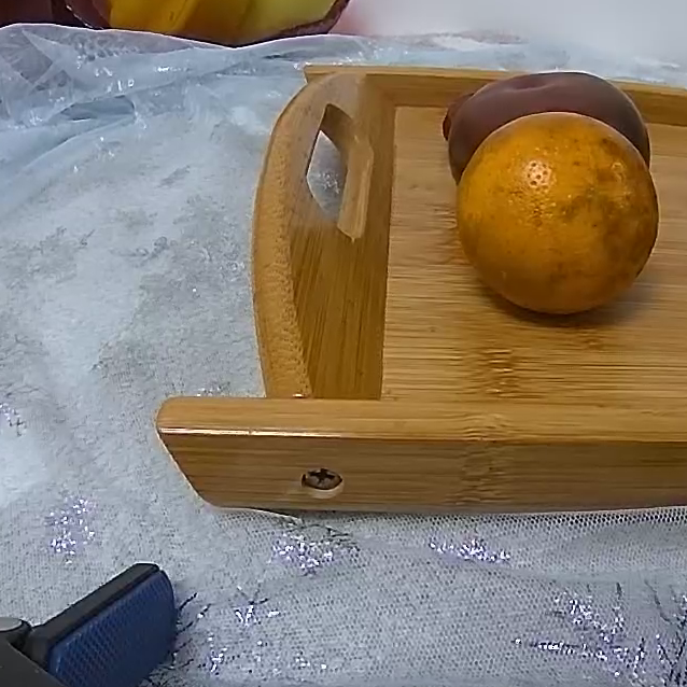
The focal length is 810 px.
Question: 10 cm wide hole, the large orange at (554, 197) pass or not
1) No
2) Yes
Answer: 2) Yes

Question: Estimate, in the real 3D scene, the distance from the large orange at (554, 197) to the bamboo tray at (644, 430).
1) 14.1 cm
2) 6.6 cm
3) 30.0 cm
4) 3.1 cm
Answer: 2) 6.6 cm

Question: please estimate depth for the large orange at (554, 197)
1) 66.6 cm
2) 19.2 cm
3) 124.0 cm
4) 35.7 cm
Answer: 2) 19.2 cm

